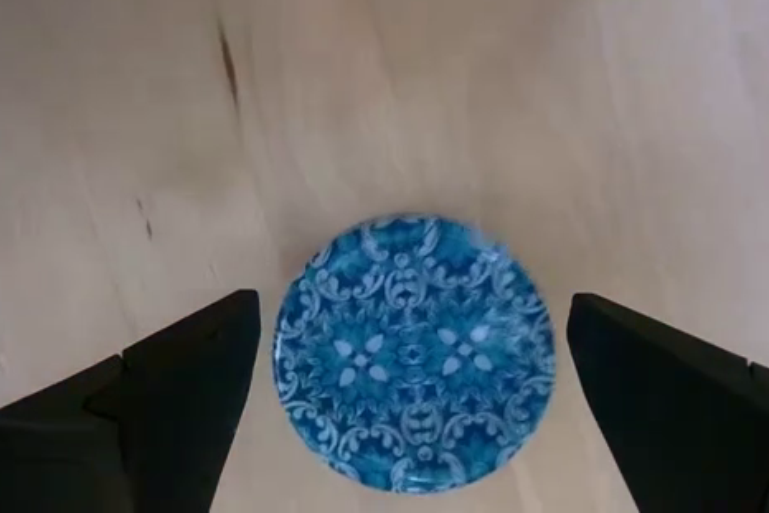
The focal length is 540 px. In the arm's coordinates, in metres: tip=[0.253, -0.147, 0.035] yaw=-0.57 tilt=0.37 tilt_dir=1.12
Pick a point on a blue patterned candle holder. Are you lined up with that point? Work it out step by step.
Blue patterned candle holder: at (411, 352)
Spot straight below the gripper: (411, 311)
Offset right in the image ≈ 0.000 m
Offset up in the image ≈ -0.008 m
Image right, in the arm's axes = (cos(yaw), sin(yaw)) = (cos(-0.57), sin(-0.57)) = (0.842, -0.540)
Image up, in the arm's axes = (-sin(yaw), cos(yaw)) = (0.540, 0.842)
Move = offset right · image right + offset up · image up = 0.000 · (0.842, -0.540) + (-0.008) · (0.540, 0.842) = (-0.004, -0.007) m
Goal = tip + move = (0.253, -0.147) + (-0.004, -0.007) = (0.249, -0.154) m
Distance to move = √((-0.004)² + (-0.007)²) = 0.008 m
Lined up (within 0.02 m)? 0.008 < 0.02, so yes
